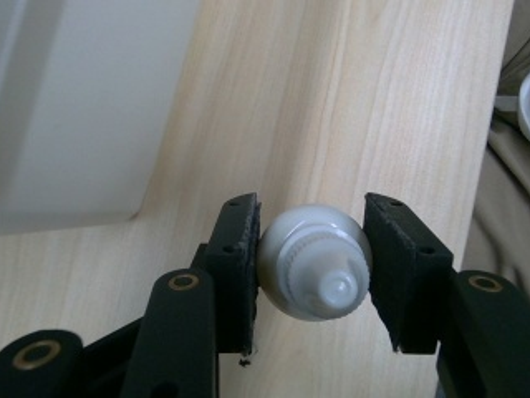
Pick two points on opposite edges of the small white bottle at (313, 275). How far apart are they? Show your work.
Real size ~ 3.0 cm
Edges: (313, 204), (313, 319)
Apparent size = 319 - 204 = 115 px
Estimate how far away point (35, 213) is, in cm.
9.9
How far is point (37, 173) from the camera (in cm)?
9.5
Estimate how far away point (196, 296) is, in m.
0.07
